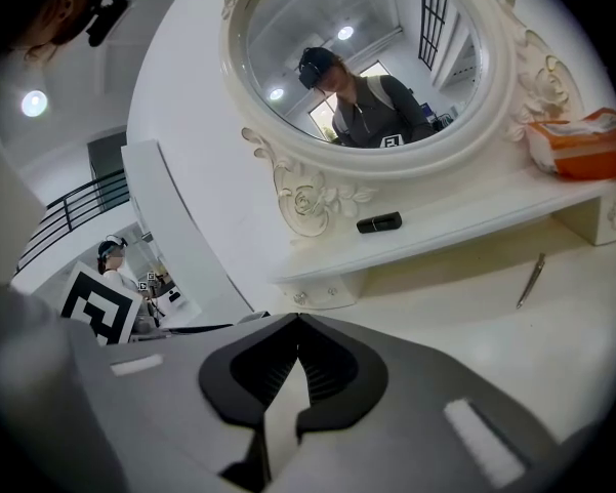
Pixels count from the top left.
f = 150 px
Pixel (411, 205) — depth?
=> 9.2in
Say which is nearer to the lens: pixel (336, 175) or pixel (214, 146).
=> pixel (336, 175)
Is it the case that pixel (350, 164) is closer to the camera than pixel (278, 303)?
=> yes
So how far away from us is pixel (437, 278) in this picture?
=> 7.7in
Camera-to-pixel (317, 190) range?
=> 11.9in
